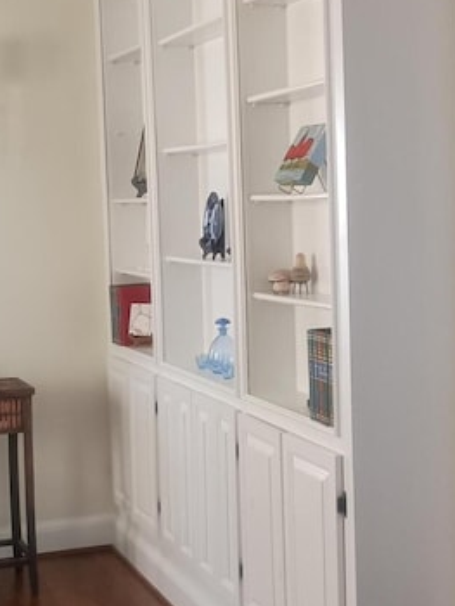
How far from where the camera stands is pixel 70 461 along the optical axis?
219 inches

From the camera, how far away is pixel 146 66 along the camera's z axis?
4760 millimetres

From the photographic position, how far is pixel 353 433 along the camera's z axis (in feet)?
10.4

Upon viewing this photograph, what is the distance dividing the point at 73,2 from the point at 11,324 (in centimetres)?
138

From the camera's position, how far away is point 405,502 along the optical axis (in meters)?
3.24

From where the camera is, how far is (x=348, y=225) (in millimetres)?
3152

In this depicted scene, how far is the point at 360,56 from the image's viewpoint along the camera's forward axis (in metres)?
3.14

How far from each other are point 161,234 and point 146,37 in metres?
0.73

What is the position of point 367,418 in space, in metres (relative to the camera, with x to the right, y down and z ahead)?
(0.35, 0.29, 3.19)

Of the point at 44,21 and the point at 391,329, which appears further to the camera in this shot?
the point at 44,21

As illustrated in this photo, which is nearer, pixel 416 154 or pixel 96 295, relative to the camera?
pixel 416 154

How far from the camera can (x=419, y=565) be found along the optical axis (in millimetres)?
3260

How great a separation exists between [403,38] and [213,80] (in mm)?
1573

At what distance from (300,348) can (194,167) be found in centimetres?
109

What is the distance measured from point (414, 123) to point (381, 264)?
37 cm

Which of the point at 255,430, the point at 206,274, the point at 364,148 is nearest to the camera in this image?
the point at 364,148

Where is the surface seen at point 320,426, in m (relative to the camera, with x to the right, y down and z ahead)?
(0.25, 0.33, 3.38)

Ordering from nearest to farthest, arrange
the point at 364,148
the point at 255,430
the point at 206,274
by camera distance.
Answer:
the point at 364,148
the point at 255,430
the point at 206,274

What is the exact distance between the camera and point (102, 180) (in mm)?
5487

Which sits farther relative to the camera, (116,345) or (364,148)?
(116,345)

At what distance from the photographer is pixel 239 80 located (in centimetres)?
382

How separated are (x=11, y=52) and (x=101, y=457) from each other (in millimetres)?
1760

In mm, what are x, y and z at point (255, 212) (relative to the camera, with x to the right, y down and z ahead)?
(85, -277, 3887)
